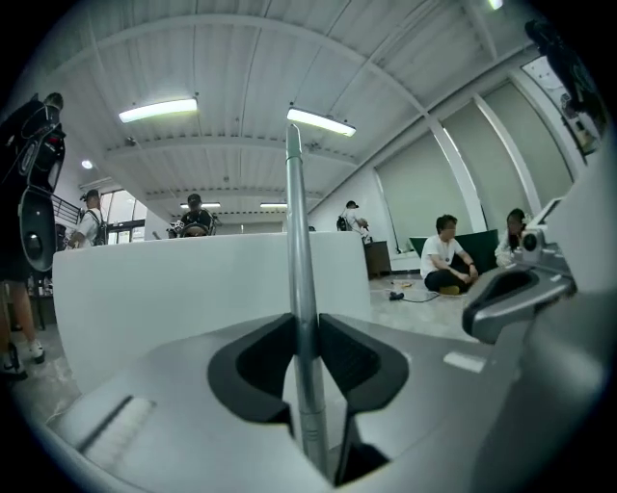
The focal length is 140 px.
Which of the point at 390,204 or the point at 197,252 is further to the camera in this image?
the point at 390,204

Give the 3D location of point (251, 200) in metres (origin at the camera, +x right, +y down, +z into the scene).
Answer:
(-1.762, -1.454, 4.263)

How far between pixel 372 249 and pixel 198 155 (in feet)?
13.114

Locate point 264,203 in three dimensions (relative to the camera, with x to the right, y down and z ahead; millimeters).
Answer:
(-1310, -1334, 4250)

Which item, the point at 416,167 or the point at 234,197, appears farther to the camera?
the point at 234,197

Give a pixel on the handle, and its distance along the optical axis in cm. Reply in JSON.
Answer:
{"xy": [297, 241], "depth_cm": 11.1}

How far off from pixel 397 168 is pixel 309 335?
11.572ft

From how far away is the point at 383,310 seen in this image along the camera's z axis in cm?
117.8

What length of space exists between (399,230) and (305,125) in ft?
8.951

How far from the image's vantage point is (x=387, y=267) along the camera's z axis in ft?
9.321

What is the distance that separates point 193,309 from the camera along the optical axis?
0.505 ft

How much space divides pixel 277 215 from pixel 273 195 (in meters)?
1.240

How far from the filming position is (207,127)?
1668 mm

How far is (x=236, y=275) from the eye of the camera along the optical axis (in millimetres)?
185

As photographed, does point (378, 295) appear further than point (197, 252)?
Yes

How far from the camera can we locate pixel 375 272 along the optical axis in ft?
9.226

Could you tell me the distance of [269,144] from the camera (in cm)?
225.8

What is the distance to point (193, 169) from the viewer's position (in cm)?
248.6
